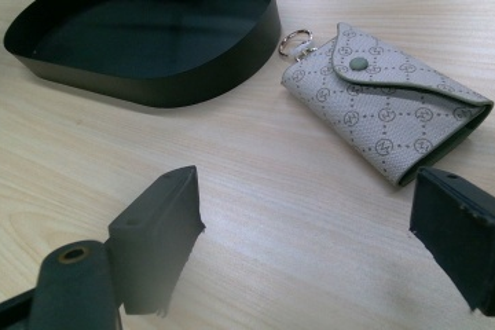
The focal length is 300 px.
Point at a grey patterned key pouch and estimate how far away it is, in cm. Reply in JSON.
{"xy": [398, 109], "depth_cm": 15.4}
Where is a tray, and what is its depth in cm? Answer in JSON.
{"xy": [156, 52], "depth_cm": 27.0}
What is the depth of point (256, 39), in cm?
21.4
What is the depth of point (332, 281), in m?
0.136
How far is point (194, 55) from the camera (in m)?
0.254
